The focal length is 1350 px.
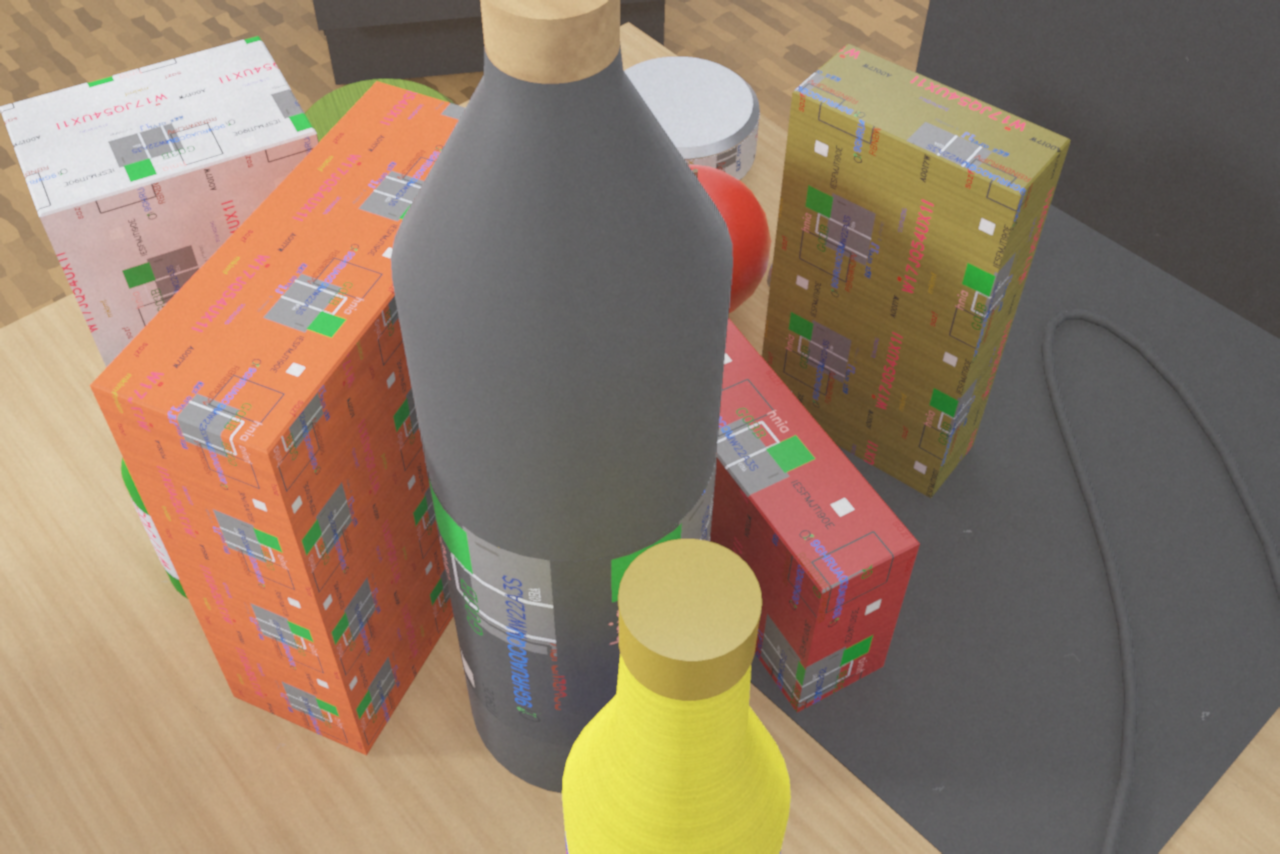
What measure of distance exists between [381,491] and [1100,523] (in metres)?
0.309

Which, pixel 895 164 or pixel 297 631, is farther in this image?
pixel 895 164

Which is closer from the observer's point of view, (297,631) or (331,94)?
(297,631)

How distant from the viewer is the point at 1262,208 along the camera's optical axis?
2.982 ft

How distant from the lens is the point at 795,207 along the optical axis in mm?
524

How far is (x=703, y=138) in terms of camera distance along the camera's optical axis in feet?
2.256

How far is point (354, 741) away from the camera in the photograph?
501 mm

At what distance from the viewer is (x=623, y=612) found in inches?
11.03

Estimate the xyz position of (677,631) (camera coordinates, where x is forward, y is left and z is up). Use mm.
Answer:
(277, -8, -42)

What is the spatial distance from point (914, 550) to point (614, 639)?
118 mm

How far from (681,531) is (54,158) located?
259 millimetres

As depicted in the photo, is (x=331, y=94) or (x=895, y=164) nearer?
(x=895, y=164)

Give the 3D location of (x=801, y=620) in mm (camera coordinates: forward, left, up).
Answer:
(479, -57, -69)

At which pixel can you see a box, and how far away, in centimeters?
[299,435], 37.9 centimeters

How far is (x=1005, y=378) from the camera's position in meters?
0.631

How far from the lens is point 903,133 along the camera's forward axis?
47.2cm

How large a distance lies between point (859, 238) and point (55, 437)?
366 mm

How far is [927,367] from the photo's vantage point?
53.4 cm
